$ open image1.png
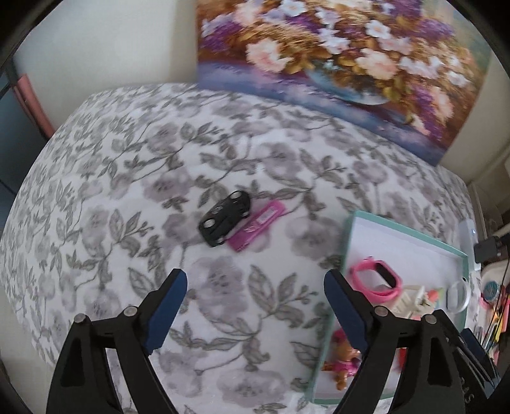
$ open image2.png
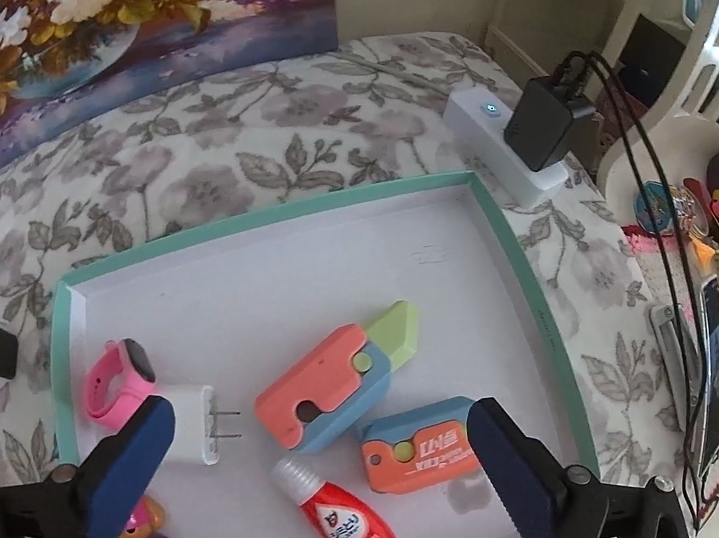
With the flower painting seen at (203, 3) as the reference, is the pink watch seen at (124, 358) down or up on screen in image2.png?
Down
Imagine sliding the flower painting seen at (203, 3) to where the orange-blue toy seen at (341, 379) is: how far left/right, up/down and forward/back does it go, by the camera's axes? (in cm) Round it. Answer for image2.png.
Right by 12 cm, then down by 32 cm, then back by 7 cm
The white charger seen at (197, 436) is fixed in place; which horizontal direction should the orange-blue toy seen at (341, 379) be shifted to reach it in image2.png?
Left
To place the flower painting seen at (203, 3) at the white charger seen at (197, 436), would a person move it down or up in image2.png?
Down
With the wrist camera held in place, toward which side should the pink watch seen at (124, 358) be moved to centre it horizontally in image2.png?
Right
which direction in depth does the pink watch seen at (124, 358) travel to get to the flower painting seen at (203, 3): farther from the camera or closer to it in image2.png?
Farther
